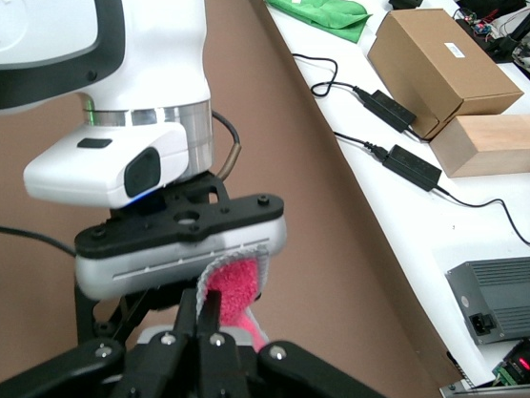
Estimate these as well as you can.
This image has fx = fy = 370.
If a spotlight crossed the photo starting at the right edge, would it light the cardboard box at (x=432, y=67) before or after lighting the centre? before
To push the cardboard box at (x=432, y=67) off the farther of the photo's left and right edges, which side of it do I poke, left or right? right
